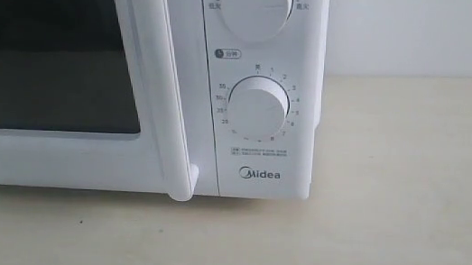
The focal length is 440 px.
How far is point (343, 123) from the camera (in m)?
0.545
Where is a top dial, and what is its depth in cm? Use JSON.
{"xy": [254, 13], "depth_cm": 28.3}
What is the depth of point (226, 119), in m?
0.350
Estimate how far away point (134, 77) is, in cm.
33.3
